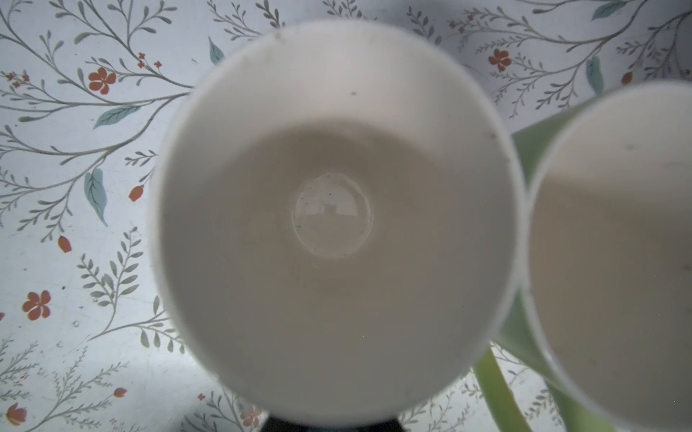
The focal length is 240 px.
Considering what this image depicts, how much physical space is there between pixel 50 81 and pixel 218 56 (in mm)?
103

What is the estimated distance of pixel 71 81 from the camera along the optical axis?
0.150 metres

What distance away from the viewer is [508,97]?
0.549 feet

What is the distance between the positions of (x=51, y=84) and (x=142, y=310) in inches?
5.62

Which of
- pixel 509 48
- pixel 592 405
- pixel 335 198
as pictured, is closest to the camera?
pixel 592 405

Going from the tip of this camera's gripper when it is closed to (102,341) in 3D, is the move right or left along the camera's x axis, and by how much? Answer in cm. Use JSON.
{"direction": "left", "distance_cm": 14.0}

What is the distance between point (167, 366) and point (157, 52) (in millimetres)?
185

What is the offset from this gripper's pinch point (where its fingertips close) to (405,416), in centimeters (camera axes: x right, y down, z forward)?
(4.8, 7.6, 6.4)

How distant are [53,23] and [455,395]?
339 millimetres

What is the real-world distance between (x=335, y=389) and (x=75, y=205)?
18.7 centimetres

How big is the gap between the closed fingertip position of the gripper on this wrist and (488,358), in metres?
0.082

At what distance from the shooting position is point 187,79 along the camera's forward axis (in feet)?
0.506

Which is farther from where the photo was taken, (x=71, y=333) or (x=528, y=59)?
(x=528, y=59)

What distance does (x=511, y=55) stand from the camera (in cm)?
16.8

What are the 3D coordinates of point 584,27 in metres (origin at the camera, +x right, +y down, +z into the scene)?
(0.179, -0.122, 0.172)

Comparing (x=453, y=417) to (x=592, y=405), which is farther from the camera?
(x=453, y=417)

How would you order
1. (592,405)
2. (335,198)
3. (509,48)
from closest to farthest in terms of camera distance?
(592,405), (335,198), (509,48)

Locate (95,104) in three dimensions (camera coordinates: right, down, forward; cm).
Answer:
(-14.8, -6.2, 15.0)

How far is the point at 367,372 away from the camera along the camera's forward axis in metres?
0.062

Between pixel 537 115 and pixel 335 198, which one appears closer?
pixel 335 198

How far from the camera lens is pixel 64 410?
0.478 ft

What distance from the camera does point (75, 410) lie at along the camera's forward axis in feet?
0.479

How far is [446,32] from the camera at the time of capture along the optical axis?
0.543 feet

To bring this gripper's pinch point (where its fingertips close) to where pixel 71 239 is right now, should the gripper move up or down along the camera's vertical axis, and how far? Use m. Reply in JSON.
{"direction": "up", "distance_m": 0.033}

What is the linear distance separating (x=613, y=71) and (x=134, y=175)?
0.332 meters

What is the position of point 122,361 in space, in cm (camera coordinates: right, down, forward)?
(-12.9, 8.7, 14.8)

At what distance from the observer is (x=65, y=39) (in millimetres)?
150
